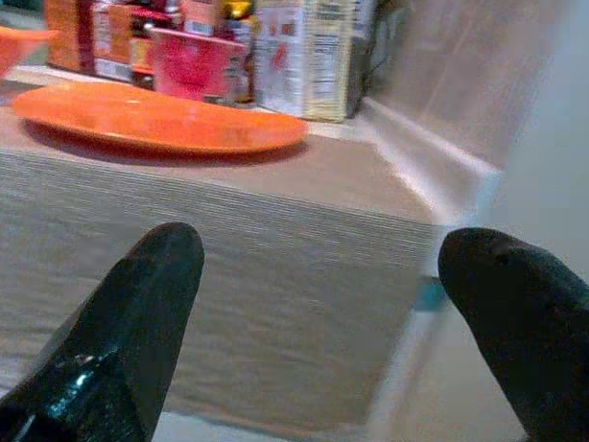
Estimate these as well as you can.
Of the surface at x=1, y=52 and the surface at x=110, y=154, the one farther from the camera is the surface at x=1, y=52.
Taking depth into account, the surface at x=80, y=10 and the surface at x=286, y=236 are 59 cm apart.
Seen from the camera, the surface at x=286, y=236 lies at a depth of 23 cm.
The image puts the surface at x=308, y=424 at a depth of 31 cm.
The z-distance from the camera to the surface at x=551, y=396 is 7 cm.
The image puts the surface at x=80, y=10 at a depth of 60 cm.
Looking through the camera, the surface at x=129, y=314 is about 6 cm away.
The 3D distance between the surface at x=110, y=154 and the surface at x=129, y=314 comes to 20 cm.
